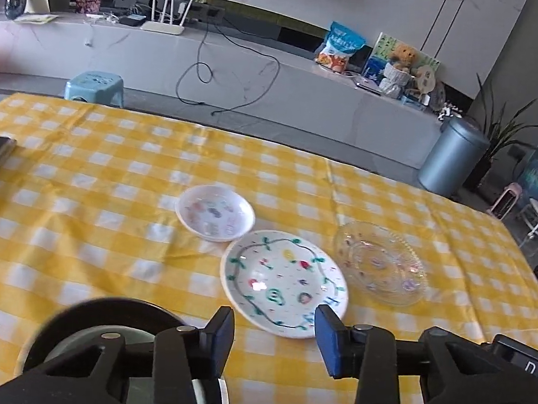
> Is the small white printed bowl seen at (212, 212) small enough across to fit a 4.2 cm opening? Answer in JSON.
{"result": false}
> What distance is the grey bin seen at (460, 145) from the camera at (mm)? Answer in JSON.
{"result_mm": 1459}
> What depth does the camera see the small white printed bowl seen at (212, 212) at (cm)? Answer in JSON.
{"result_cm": 42.4}
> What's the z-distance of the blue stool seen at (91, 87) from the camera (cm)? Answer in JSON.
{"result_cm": 107.6}
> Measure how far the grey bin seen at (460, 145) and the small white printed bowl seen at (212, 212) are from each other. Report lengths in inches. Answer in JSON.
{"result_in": 58.0}
